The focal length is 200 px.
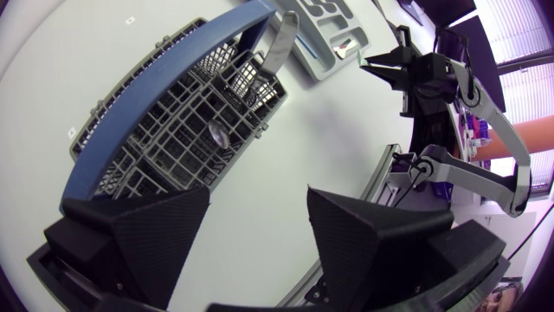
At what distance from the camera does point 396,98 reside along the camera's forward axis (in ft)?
1.730

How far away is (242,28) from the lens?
4.28 inches

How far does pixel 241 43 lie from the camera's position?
0.611 feet

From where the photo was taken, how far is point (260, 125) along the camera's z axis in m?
0.204

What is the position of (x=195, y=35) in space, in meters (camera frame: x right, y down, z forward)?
(-0.040, -0.058, 0.091)

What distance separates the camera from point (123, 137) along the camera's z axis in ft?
0.239

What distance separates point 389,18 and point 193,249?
1.081 m

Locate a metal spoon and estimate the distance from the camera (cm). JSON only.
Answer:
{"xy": [217, 132], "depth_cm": 16.7}

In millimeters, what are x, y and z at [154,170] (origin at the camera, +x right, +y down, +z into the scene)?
(-108, 27, 161)

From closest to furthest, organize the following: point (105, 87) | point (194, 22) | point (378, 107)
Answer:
1. point (194, 22)
2. point (105, 87)
3. point (378, 107)

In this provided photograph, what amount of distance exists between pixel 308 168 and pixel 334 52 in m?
0.257

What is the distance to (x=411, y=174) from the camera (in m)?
0.361

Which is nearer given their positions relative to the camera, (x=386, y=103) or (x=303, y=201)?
(x=303, y=201)

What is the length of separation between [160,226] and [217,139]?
11.0cm

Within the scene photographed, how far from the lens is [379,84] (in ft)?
1.629

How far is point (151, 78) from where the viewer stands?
7.9 centimetres

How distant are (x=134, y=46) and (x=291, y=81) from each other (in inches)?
12.18

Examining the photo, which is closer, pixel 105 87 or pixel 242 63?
pixel 242 63
